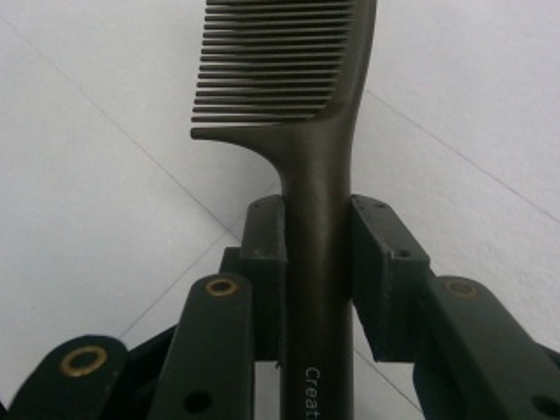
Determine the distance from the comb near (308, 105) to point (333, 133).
0.009 metres

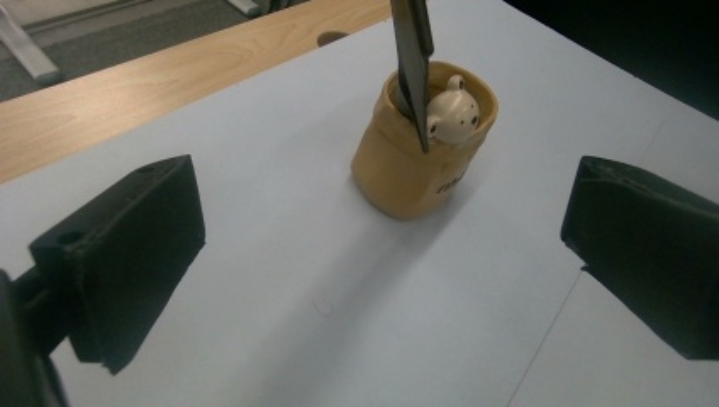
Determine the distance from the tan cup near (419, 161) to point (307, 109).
0.134 metres

